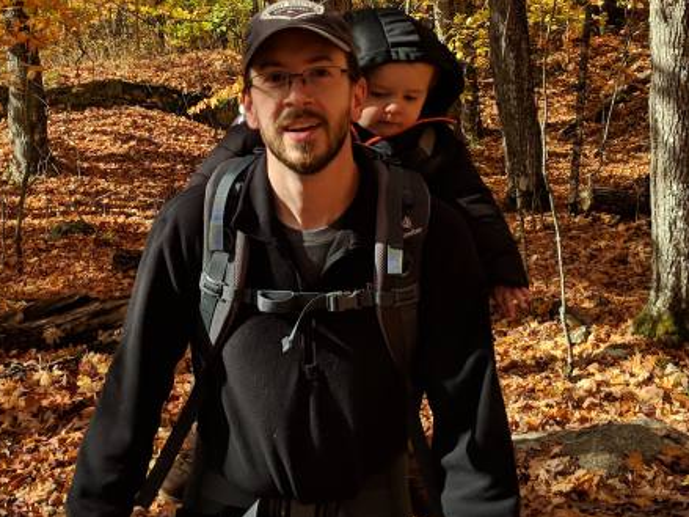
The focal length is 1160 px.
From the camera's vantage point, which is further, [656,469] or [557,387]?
[557,387]

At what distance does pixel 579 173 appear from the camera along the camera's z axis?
16000mm

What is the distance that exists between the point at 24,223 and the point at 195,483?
1083 centimetres

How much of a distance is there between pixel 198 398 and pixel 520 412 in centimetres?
598

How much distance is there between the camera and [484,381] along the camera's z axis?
242cm

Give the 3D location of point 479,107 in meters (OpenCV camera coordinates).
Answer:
(2.21, -2.47, 18.86)

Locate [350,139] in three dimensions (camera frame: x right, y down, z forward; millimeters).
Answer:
(14, -258, 2483)

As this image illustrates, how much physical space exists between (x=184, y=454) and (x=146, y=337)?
14.7 feet

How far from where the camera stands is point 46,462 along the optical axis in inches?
290

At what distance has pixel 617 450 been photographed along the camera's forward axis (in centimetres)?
709

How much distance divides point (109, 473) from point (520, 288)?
1687mm

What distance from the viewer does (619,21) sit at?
74.7 ft

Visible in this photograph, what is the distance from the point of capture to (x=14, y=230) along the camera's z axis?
12.9 m

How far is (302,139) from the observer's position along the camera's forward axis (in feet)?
7.75

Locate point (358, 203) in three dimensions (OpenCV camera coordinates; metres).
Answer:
(0.03, -0.12, 2.48)

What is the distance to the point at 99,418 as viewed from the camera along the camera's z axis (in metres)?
2.52

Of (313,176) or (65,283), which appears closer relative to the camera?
(313,176)

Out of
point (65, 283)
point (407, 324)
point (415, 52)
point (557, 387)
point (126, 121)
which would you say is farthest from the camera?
point (126, 121)

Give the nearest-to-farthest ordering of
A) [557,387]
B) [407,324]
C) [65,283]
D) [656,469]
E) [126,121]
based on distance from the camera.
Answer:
[407,324]
[656,469]
[557,387]
[65,283]
[126,121]

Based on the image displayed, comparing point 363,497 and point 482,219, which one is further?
point 482,219

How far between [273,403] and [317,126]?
0.57 metres

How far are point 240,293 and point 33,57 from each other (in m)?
12.0

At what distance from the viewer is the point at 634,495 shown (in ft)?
21.7
